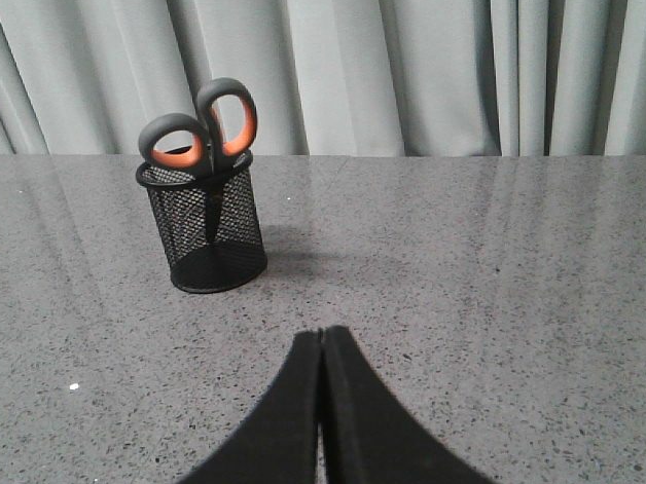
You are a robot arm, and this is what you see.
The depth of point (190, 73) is 700 mm.
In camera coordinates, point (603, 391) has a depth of 279 mm.
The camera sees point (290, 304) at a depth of 380 mm.
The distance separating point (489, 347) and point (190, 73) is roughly 565 mm.
